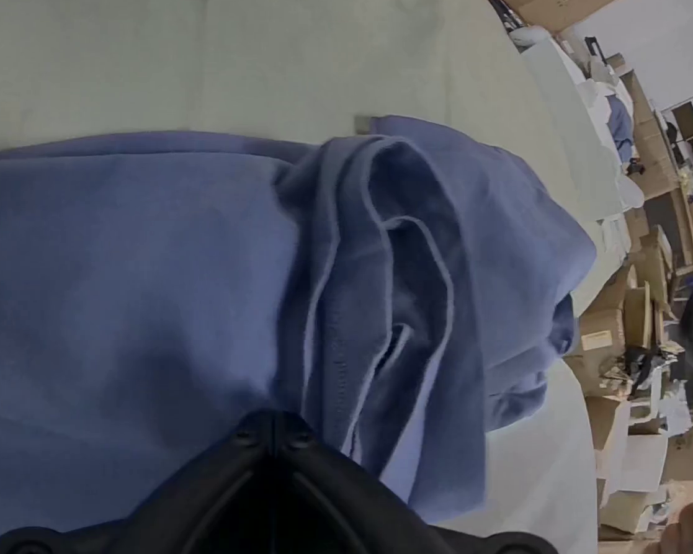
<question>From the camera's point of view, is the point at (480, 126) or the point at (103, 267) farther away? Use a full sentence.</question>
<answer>Checking the point at (103, 267) against the point at (480, 126), the farther from the camera turns out to be the point at (480, 126).</answer>
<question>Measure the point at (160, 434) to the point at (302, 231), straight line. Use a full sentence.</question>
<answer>Taking depth into account, the point at (160, 434) and the point at (302, 231) are 0.079 m apart.</answer>
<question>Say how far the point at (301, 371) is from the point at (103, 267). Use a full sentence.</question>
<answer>The actual distance between the point at (301, 371) and the point at (103, 267) is close to 0.067 m.</answer>
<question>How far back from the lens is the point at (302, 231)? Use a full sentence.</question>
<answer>The range from the camera to the point at (302, 231) is 0.115 m.</answer>
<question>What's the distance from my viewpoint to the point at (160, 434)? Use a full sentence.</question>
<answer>In camera coordinates, the point at (160, 434) has a depth of 0.088 m.</answer>
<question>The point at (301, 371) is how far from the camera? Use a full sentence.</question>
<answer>In this image, the depth of the point at (301, 371) is roughly 0.105 m.</answer>
